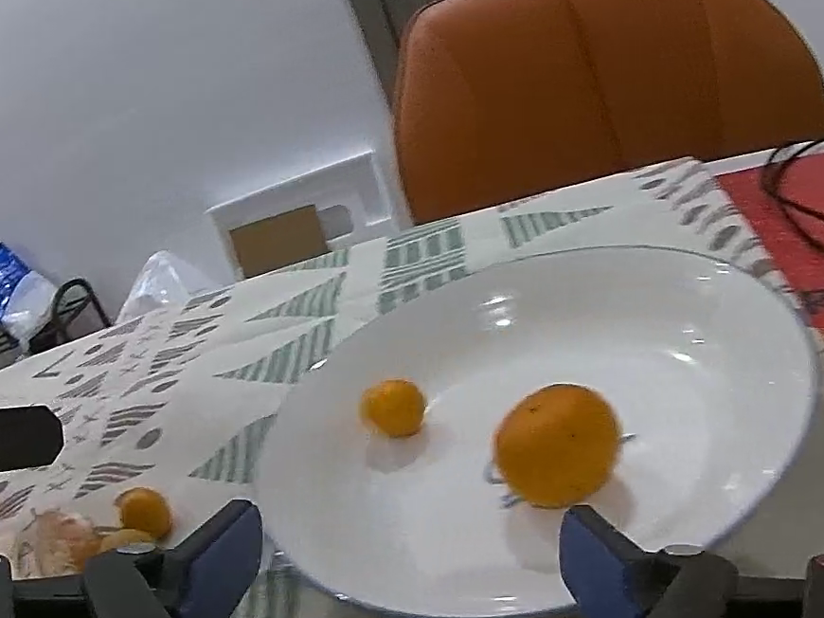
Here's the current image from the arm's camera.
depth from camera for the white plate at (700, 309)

~26 cm.

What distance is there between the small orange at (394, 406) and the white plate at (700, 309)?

~13 cm.

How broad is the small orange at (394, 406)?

~3 cm.

